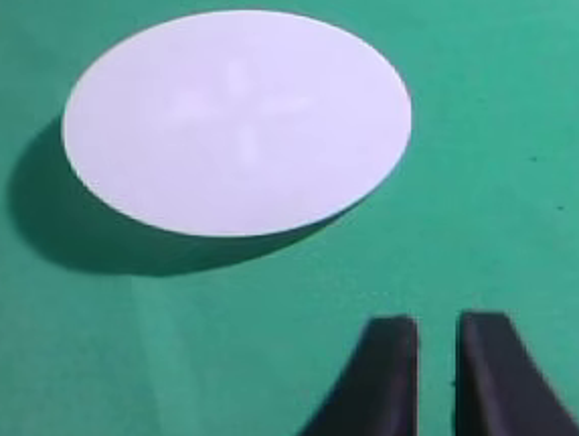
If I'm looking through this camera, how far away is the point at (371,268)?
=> The range from the camera to the point at (371,268) is 29.8cm.
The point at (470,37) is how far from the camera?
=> The estimated depth of the point at (470,37) from the camera is 37.3cm.
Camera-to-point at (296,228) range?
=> Along the camera's viewing axis, the point at (296,228) is 31.1cm out.
